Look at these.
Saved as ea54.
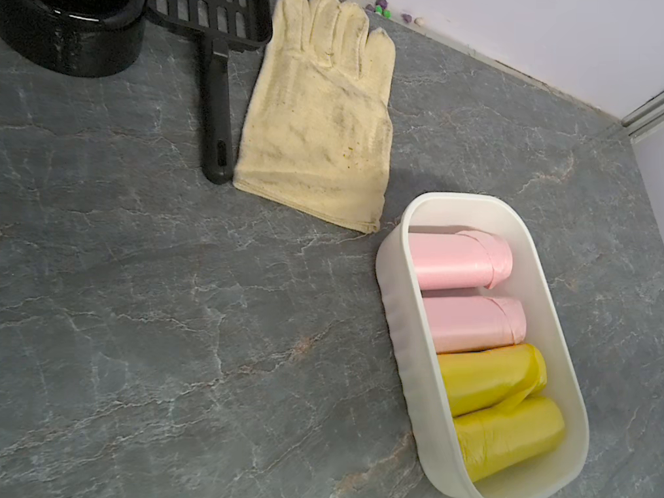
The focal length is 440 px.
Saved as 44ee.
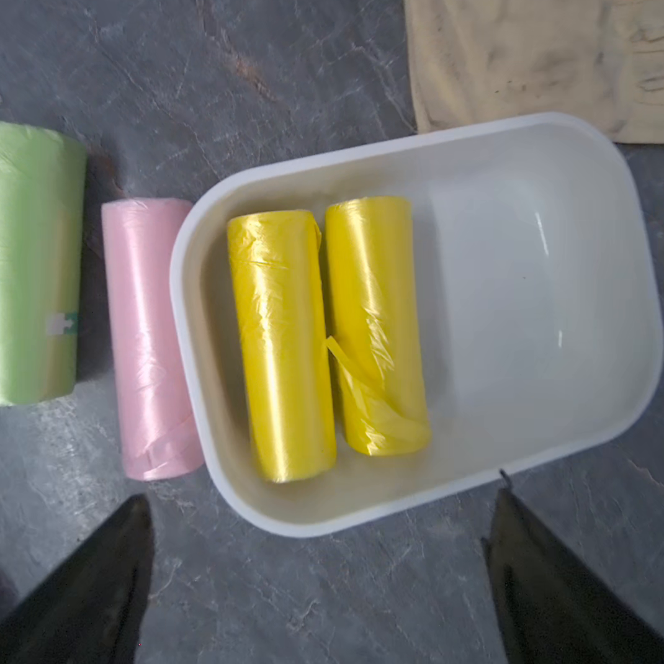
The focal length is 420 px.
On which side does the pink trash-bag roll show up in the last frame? Left.
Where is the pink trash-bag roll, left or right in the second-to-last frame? Right.
